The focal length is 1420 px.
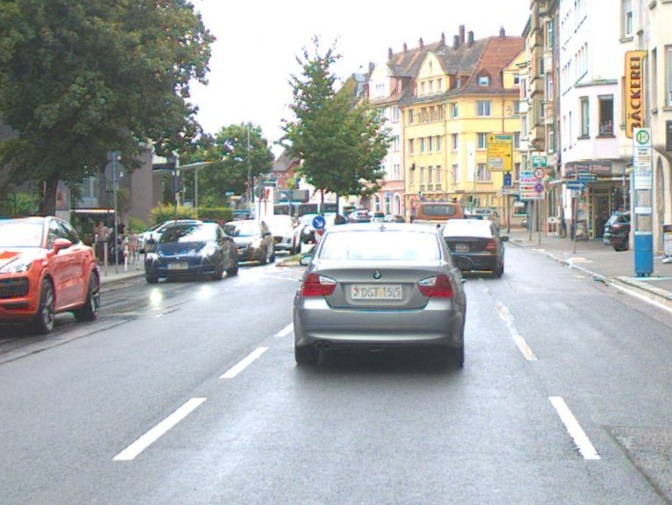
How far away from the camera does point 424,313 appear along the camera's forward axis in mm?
13375

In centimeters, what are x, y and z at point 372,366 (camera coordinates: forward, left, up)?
(1419, -36, -108)

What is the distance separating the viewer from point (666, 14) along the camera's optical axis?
4389 cm

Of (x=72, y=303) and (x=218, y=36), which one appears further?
(x=218, y=36)

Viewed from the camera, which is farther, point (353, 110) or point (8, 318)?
point (353, 110)

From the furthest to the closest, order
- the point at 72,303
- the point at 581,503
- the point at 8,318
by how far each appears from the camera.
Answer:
1. the point at 72,303
2. the point at 8,318
3. the point at 581,503

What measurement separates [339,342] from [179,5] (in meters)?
41.2

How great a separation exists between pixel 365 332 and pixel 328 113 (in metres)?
32.3

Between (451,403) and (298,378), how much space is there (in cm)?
214

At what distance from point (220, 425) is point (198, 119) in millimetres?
45154

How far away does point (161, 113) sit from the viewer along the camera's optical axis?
52550 millimetres

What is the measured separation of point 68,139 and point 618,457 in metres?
38.3

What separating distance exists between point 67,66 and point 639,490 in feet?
125

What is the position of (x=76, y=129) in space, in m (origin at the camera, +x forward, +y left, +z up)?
(43.66, 7.80, 3.55)

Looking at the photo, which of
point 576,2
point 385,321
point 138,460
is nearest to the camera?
point 138,460

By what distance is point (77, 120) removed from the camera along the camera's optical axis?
45.8 meters

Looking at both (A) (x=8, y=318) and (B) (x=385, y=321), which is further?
(A) (x=8, y=318)

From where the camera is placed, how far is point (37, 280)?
20150 mm

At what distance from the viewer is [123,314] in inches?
933

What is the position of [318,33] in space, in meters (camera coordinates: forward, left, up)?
(46.17, 0.57, 6.78)

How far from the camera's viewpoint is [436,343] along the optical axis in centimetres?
1340

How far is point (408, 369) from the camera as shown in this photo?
46.3 feet

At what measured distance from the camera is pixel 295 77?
46.1 meters
